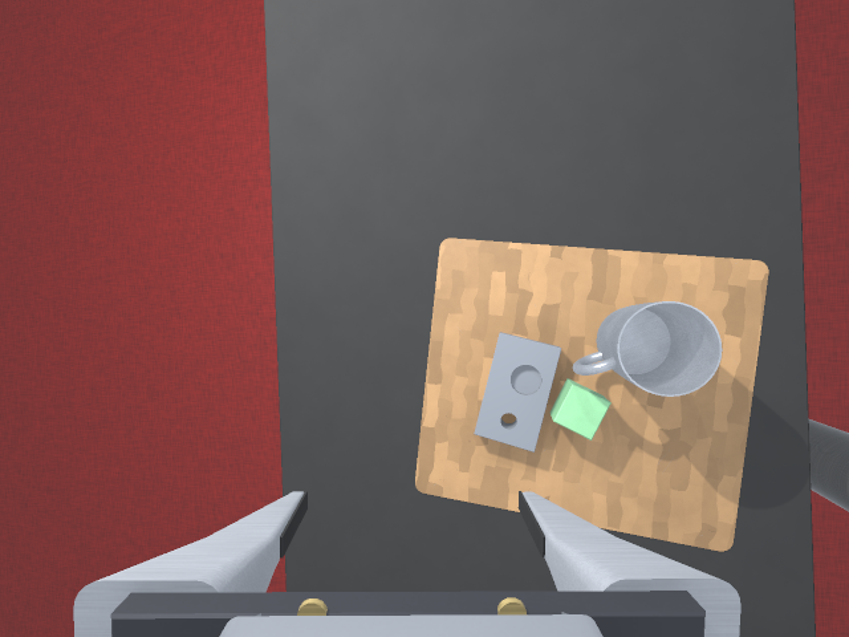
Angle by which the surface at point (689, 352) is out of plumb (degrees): 1
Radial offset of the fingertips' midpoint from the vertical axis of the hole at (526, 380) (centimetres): 4.9
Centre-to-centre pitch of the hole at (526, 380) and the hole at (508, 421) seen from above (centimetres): 5.0
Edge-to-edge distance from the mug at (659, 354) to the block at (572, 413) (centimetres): 1.4
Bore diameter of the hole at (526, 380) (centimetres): 3.4
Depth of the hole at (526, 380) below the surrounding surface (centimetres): 0.7
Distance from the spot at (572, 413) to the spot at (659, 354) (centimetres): 12.0
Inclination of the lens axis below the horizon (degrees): 78
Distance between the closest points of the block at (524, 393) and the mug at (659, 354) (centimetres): 1.9
